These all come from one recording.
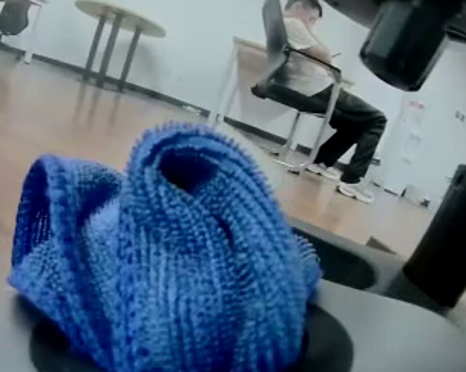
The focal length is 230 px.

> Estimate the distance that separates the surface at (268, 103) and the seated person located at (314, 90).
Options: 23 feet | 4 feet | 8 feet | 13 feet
4 feet
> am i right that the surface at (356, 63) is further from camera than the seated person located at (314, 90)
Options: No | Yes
Yes
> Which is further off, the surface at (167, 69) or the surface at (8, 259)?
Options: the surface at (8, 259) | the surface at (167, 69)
the surface at (167, 69)
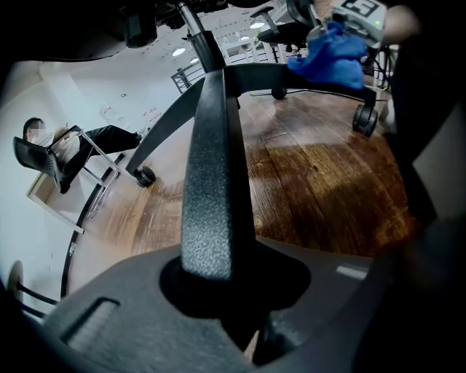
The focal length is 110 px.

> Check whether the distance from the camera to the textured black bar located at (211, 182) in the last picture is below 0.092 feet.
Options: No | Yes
No
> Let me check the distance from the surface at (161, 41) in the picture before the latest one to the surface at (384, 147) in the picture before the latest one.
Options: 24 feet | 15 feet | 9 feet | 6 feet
9 feet
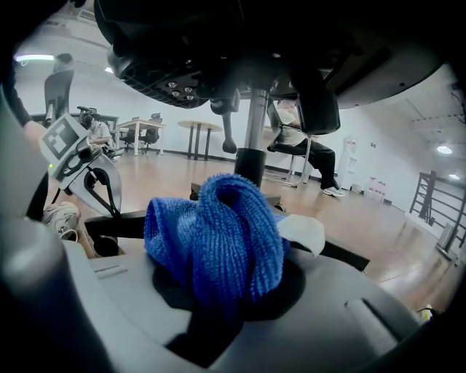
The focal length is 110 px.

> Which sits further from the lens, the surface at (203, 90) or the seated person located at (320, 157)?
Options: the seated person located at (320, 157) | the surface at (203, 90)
the seated person located at (320, 157)
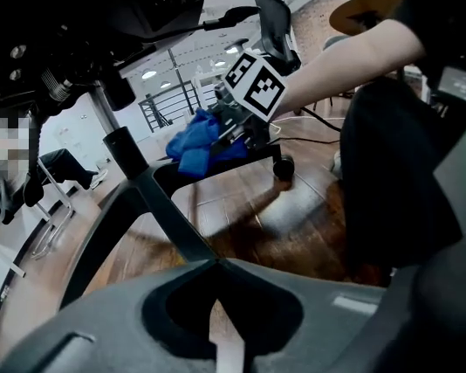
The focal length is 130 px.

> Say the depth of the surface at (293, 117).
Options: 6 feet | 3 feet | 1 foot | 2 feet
3 feet
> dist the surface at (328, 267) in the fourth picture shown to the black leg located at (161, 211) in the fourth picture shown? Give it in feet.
1 foot.
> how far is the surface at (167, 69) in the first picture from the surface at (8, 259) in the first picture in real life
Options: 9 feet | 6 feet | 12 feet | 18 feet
9 feet
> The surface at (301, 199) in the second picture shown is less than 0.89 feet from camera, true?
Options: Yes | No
Yes
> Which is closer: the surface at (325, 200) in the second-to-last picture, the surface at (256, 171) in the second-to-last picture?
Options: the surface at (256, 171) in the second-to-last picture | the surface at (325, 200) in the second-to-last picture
the surface at (256, 171) in the second-to-last picture
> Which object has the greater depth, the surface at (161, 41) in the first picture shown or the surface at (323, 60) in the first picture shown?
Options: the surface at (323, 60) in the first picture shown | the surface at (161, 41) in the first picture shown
the surface at (161, 41) in the first picture shown
